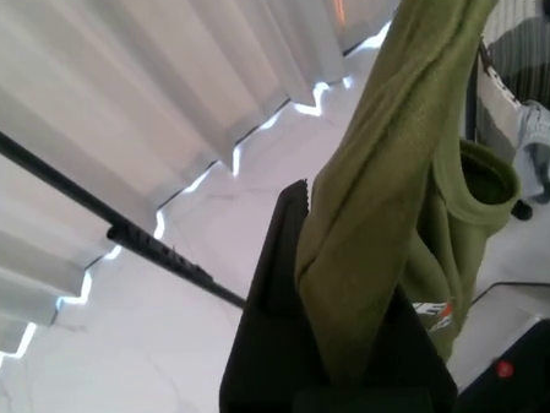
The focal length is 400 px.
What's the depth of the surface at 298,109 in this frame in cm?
161 cm
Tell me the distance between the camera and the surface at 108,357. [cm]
142 cm
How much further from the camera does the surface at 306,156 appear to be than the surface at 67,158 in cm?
21 cm
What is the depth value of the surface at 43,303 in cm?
155 cm
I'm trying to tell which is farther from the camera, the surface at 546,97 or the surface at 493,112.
the surface at 546,97
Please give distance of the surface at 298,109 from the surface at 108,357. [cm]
117 cm
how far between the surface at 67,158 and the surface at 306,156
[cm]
82 cm
